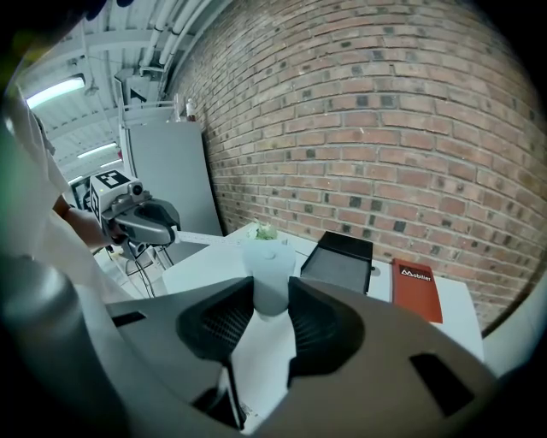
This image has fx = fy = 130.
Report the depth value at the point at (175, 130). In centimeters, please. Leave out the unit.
64.0
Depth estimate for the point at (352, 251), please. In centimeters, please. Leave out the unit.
41.6
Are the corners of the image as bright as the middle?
No, they are dark
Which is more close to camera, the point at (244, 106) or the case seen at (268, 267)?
case seen at (268, 267)
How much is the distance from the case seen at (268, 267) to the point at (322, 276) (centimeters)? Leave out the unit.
31.7
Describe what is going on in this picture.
A gripper with black ribbed fingers holds a whitish, translucent object above a white table set against a brick wall. A black tray and a reddish-brown item with white lettering lie on the table. On the left, a person in light clothing is next to another hand-held gripper device with a black-and-white marker on it.
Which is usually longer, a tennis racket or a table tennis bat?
A tennis racket
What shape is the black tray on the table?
Rectangular, with raised edges
